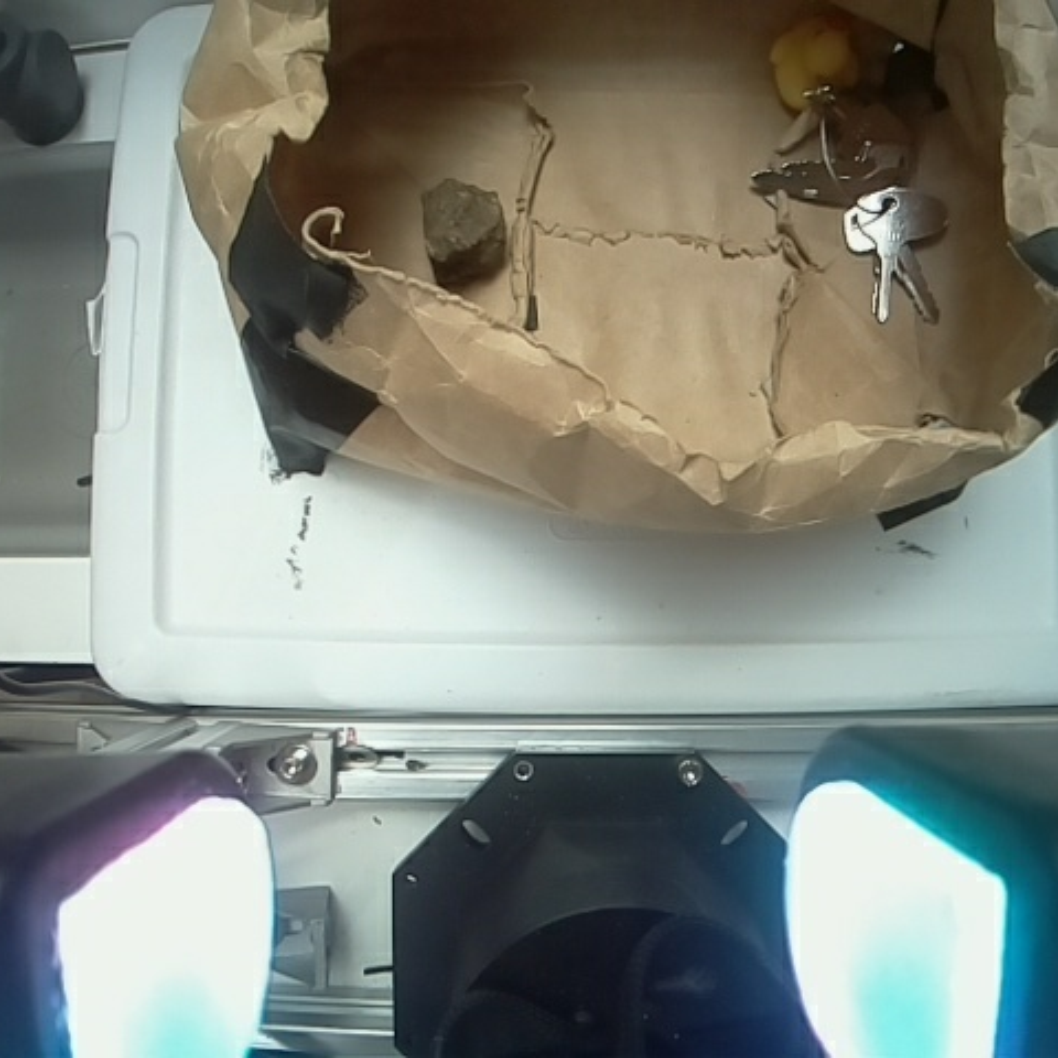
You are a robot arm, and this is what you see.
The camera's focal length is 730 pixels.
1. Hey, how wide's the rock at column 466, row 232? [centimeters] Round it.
Around 3 centimeters across.
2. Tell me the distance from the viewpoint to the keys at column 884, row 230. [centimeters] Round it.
28 centimeters.
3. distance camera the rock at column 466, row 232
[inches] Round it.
10 inches from the camera.
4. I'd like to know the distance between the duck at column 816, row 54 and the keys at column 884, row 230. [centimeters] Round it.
I get 7 centimeters.
